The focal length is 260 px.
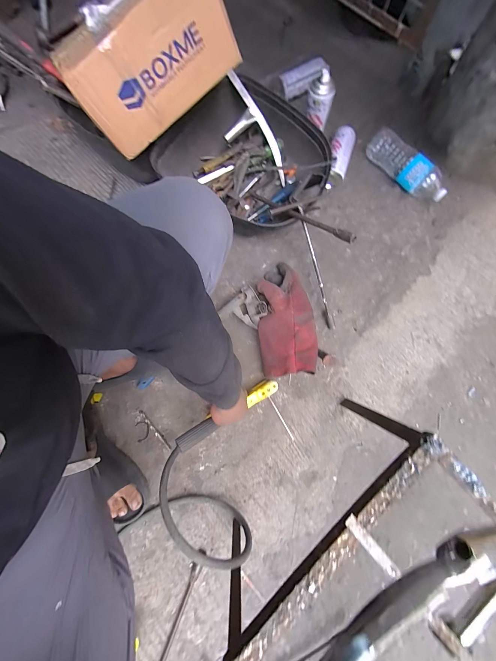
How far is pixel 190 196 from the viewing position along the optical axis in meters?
0.306

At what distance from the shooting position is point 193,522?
22.30 inches

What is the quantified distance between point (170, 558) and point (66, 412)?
0.516 metres

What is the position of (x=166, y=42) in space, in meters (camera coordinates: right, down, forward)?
(-0.151, -0.530, 0.472)

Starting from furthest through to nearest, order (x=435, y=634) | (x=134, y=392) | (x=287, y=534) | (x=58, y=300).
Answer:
1. (x=134, y=392)
2. (x=287, y=534)
3. (x=435, y=634)
4. (x=58, y=300)

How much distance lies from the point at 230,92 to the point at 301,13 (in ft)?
1.969

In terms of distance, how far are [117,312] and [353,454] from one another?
2.010ft

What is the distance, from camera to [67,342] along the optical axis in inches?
7.84

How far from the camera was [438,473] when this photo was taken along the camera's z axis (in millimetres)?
563

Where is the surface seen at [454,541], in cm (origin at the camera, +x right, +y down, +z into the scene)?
(16.0, 16.3, 19.8)

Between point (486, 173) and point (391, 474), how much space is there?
33.56 inches

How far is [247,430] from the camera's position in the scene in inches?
24.13

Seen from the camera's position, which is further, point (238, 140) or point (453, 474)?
point (238, 140)

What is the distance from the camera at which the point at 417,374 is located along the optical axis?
2.075 feet

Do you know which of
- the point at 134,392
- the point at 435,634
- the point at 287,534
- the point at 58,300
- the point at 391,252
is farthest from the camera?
the point at 391,252

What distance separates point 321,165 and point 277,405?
0.579 metres

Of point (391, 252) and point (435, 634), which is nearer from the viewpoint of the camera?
point (435, 634)

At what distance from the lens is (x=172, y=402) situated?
2.076ft

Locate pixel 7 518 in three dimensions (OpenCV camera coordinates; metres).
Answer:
(-0.194, 0.152, 0.207)

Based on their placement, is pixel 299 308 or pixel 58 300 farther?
pixel 299 308

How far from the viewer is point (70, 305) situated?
168mm

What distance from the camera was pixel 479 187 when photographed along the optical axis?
731 millimetres

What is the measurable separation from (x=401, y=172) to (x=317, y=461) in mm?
813
